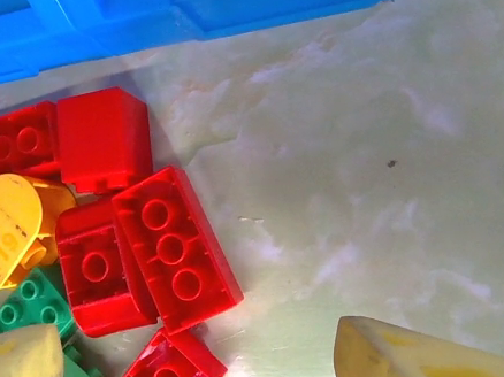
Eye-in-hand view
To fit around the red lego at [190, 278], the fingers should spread 34 mm.
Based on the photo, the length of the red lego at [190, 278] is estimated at 63 mm.
